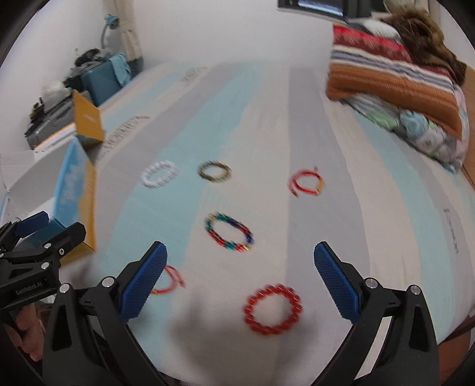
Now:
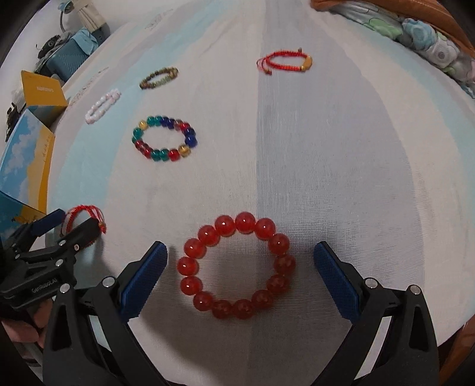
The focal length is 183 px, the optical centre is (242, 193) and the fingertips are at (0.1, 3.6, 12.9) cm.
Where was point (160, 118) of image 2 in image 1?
[226, 216]
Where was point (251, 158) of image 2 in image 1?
[285, 258]
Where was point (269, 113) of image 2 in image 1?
[295, 229]
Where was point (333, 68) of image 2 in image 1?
[336, 189]
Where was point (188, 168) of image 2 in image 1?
[249, 258]
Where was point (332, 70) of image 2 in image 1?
[335, 191]
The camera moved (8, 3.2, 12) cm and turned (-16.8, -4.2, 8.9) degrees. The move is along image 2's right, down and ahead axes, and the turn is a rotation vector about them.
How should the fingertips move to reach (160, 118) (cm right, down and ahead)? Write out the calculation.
Match in image 1: (226, 216)
Lens distortion: too large to triangulate
Estimated depth ≈ 16.1 cm
Right of the camera ≈ -8.3 cm
Down from the camera ≈ -7.7 cm
Offset = (right, down, depth) - fingertips = (-8.3, -7.7, 16.1) - (0.1, 3.6, 12.9) = (-8.4, -11.3, 3.2) cm
Between the fingers? no
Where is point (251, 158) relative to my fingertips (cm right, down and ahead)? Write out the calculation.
Match in image 1: (285, 258)
Lens distortion: too large to triangulate
Estimated depth ≈ 13.7 cm
Right of the camera = (x - centre x) * depth / focal length = (251 - 242) * 13.7 / 183 = 0.7 cm
Down from the camera = (y - centre y) * depth / focal length = (158 - 193) * 13.7 / 183 = -2.6 cm
Offset = (right, down, depth) - fingertips = (0.7, -2.6, 13.7) - (0.1, 3.6, 12.9) = (0.6, -6.2, 0.8) cm
Between the fingers? no
